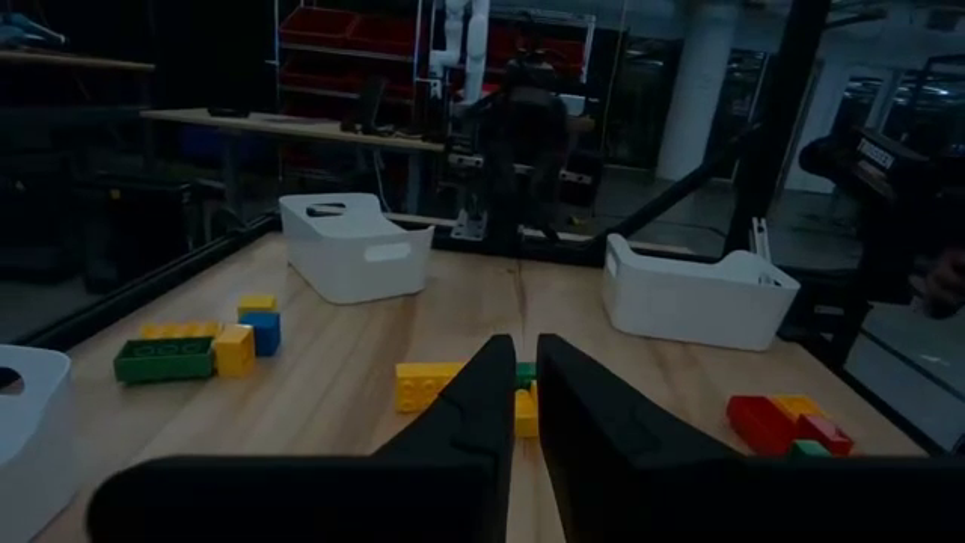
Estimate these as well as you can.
Which side of the photo is the blue cube seen at (263,322) on, right or left?
Left.
Rotate the picture 90 degrees clockwise: which edge, bottom or top, is the blue cube seen at (263,322) now closer to?
Top.
After rotating the picture a whole turn, is the red block seen at (762,424) on the left or right of the green block seen at (153,361)?
Right.
Which direction in the picture, right or left, would the red block seen at (762,424) travel if it were pushed directly away from the gripper?
Right.
If a scanner read this picture from top to bottom, which of the blue cube seen at (263,322) or the red block seen at (762,424) would get scanned last?
The red block.
To centre the green block seen at (153,361) by trimming the frame, which side should I trim, left or right?
Right.
